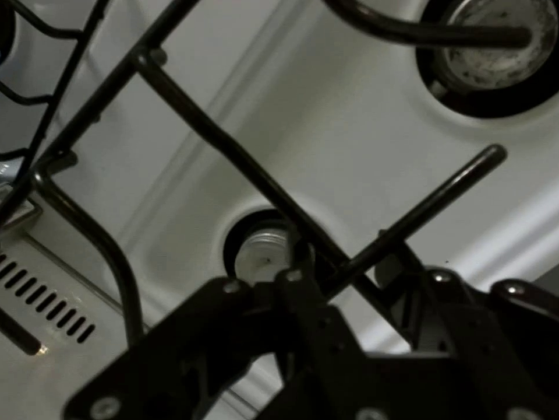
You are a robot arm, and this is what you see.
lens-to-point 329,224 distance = 0.347 metres
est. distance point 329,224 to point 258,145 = 0.086 metres
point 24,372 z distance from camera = 0.328 metres
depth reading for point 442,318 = 0.101 metres
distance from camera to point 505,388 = 0.077 metres
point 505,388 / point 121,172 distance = 0.312 metres
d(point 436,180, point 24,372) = 0.348 metres
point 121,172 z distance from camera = 0.335 metres
